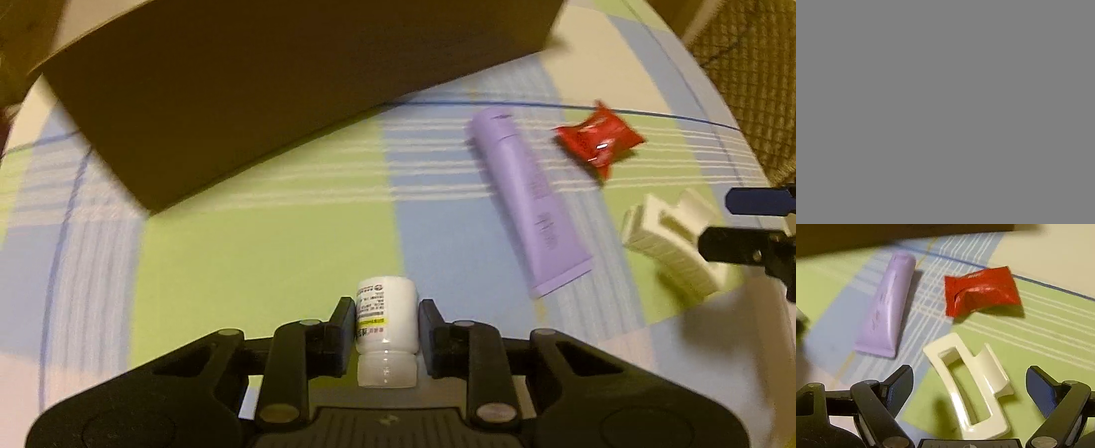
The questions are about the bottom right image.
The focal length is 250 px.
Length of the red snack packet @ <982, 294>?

Approximately 6.5 cm

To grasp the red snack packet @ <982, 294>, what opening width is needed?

Approximately 3.5 cm

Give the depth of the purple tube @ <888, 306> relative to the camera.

Approximately 22.7 cm

